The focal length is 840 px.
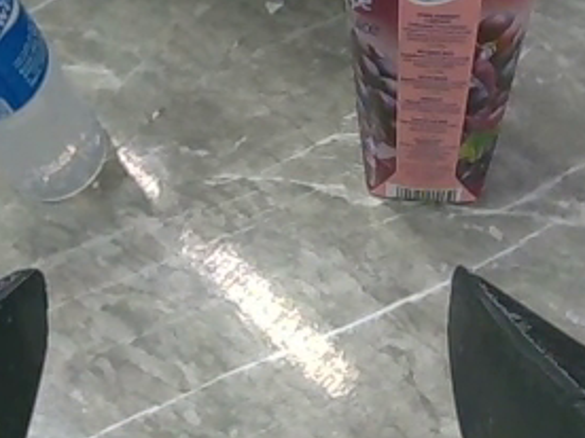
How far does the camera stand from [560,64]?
1.600 feet

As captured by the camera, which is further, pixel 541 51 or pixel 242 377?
pixel 541 51

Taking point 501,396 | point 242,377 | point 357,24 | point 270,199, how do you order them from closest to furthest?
point 501,396
point 357,24
point 242,377
point 270,199

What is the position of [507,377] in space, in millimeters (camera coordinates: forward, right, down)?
(111, 28, 21)

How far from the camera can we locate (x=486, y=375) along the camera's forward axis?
0.121 meters

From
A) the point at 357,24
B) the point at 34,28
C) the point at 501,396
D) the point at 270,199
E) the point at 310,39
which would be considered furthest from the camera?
the point at 310,39

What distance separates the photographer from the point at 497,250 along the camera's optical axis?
1.468ft

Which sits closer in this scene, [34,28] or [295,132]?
[34,28]

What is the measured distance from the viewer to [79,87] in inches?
20.64

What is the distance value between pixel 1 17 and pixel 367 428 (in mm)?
262

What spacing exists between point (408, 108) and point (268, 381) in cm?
16.1

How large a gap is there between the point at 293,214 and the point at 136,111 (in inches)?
4.85

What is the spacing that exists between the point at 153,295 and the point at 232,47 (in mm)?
166

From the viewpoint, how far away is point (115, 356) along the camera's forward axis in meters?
0.450

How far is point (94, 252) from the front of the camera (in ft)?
1.564

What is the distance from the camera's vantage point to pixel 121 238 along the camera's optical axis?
1.570 feet

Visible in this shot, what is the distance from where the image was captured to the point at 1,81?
38.4cm

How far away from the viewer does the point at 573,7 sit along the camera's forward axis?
1.649 feet

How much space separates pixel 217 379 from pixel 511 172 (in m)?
0.197

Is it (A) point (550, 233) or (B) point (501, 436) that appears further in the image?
(A) point (550, 233)

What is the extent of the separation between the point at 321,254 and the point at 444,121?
0.382 feet

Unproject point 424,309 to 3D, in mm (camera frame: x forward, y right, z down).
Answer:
(440, 69, 47)

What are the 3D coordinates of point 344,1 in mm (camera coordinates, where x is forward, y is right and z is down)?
(526, 33, -139)
